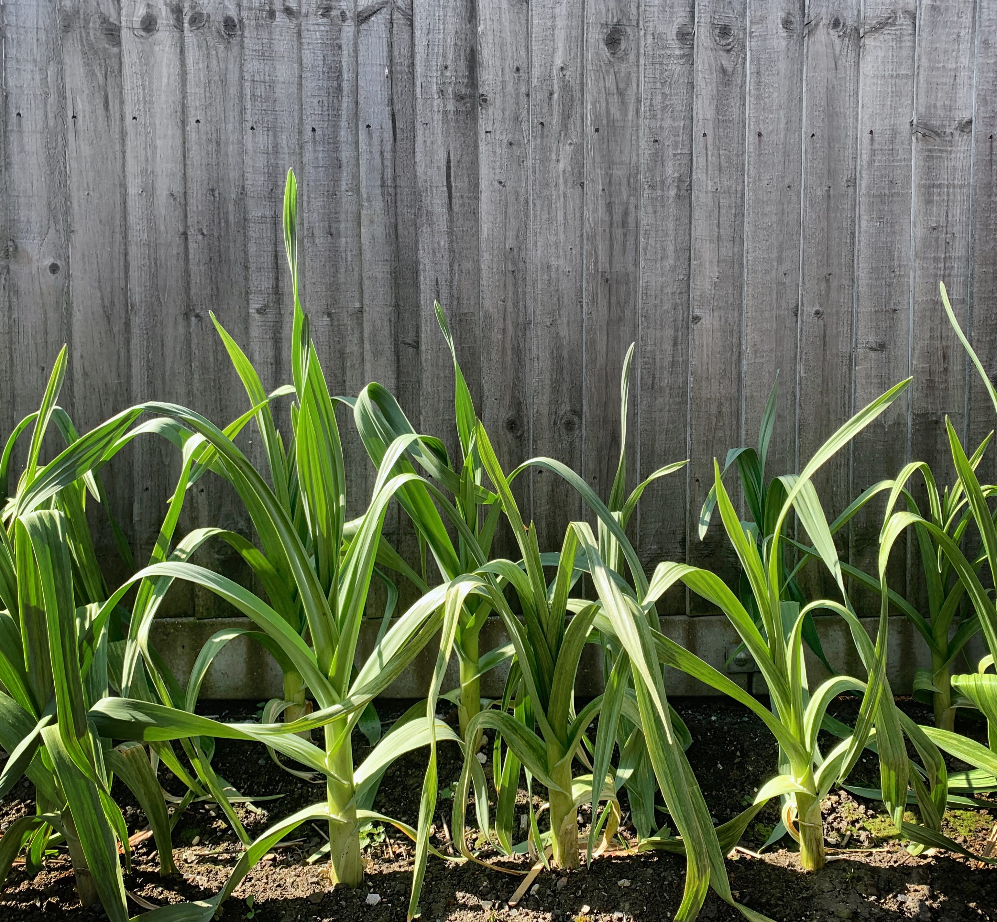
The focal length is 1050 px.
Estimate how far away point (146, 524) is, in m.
2.011
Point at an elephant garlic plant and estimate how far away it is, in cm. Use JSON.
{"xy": [791, 666], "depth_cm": 138.3}
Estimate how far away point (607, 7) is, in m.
1.974
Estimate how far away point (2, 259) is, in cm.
197.0
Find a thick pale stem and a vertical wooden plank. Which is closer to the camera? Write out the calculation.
Thick pale stem: pixel (345, 810), depth ≈ 138.8 cm
Vertical wooden plank: pixel (213, 249), depth ≈ 198.6 cm
Comparison: 138.8 < 198.6
Closer: thick pale stem
